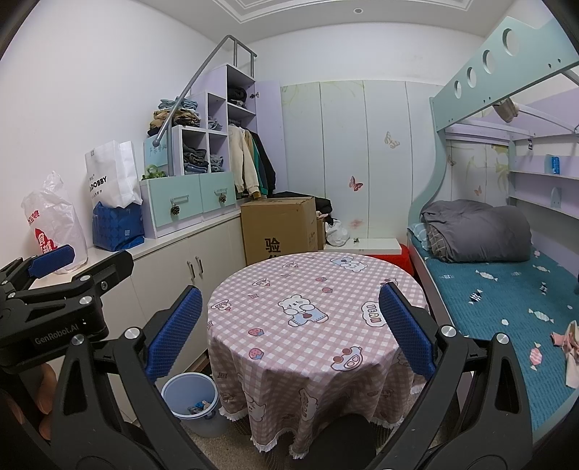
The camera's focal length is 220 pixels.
**Locate any bin with one point. Write 'n/a' for anything that's not in the picture.**
x=191, y=396

**Locate the round table with one point. Write 'n/a' for anything that's not in the picture.**
x=311, y=289

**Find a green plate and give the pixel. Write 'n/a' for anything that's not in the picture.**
n/a

